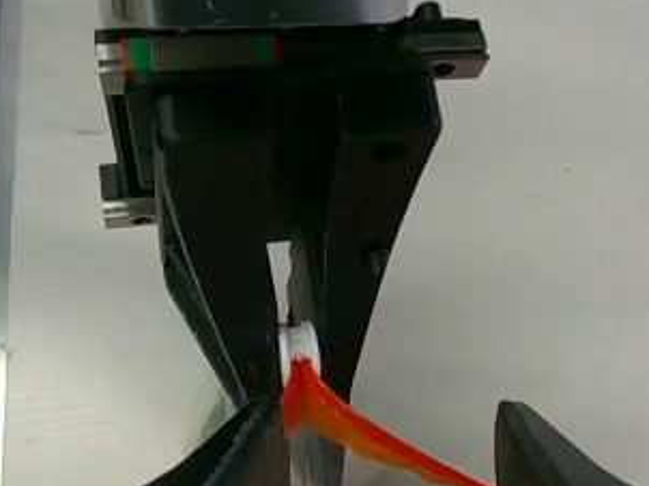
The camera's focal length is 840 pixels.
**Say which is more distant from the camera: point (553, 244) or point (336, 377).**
Point (553, 244)

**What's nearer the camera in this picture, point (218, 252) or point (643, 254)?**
Point (218, 252)

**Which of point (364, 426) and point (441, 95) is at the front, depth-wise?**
Point (364, 426)

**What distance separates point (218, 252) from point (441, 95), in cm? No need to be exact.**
Roughly 40 cm

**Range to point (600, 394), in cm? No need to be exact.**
Roughly 48 cm

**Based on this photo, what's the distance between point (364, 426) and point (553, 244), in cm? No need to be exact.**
Roughly 35 cm

